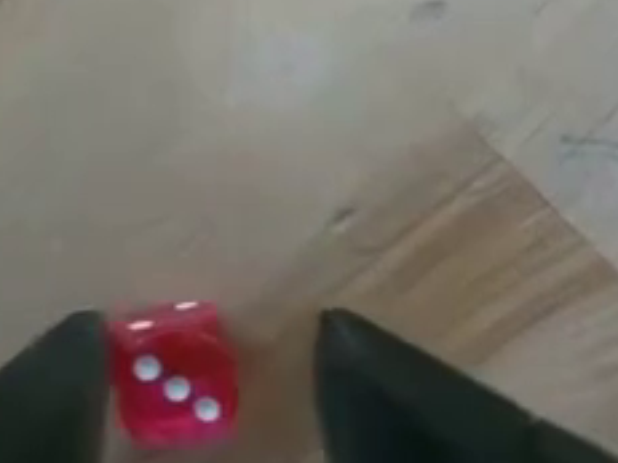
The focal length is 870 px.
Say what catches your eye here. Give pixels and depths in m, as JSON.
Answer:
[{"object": "small red die", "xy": [172, 378], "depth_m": 0.104}]

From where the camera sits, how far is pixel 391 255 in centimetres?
11.5

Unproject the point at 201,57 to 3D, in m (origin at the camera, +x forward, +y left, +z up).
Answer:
(0.106, 0.013, 0.022)

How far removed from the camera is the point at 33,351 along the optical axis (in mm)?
88

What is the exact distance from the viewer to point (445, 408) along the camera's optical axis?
0.271 feet

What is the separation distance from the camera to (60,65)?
10.2cm

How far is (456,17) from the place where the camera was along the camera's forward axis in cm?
11.3

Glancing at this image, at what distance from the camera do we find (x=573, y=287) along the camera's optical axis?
0.12m

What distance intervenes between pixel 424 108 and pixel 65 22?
4.6cm

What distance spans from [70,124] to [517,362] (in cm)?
6.6

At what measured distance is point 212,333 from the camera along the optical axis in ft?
0.35

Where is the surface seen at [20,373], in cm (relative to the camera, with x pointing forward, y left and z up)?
(8.2, 2.8, -1.4)

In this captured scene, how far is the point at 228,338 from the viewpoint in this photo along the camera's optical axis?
11.1 centimetres

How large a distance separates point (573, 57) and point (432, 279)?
0.03 meters
